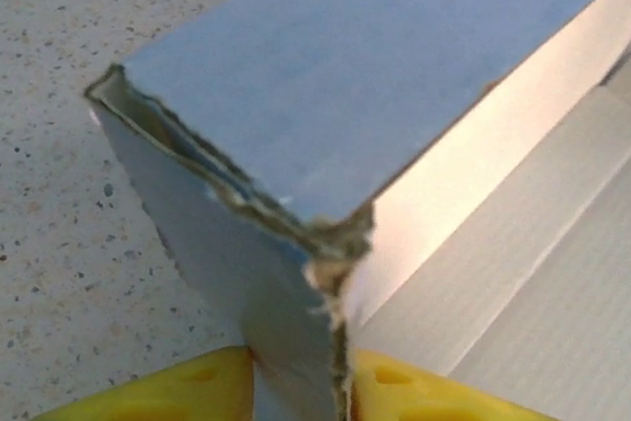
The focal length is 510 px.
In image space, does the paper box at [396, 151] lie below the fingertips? No
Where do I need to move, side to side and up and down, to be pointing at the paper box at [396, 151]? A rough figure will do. Right: 0 inches; up: 2 inches
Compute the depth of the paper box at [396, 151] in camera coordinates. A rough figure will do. 2 inches
